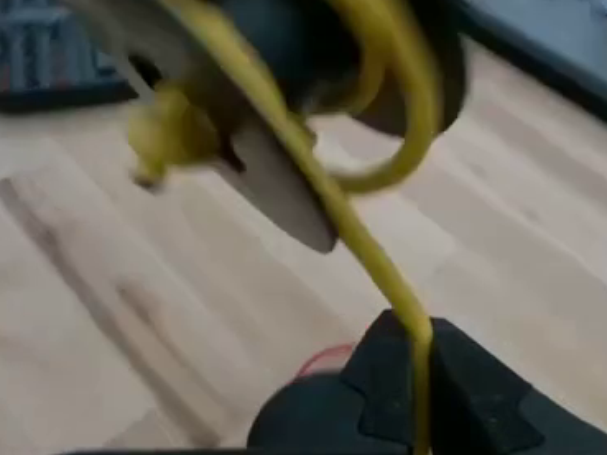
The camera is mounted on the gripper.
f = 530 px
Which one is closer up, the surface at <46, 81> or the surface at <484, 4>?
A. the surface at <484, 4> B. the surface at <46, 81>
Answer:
B
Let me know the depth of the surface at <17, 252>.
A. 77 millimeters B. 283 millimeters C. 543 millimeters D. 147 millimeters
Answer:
B
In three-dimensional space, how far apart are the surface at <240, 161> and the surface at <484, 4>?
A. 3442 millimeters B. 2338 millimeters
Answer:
B
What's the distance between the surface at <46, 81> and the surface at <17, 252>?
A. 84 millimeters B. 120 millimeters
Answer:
B
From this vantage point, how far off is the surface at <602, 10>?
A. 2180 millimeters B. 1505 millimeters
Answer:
A
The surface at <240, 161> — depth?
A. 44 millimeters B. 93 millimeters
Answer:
B
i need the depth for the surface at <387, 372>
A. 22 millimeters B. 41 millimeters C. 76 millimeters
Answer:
C
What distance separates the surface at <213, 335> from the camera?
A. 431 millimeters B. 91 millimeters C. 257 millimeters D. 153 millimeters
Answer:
C
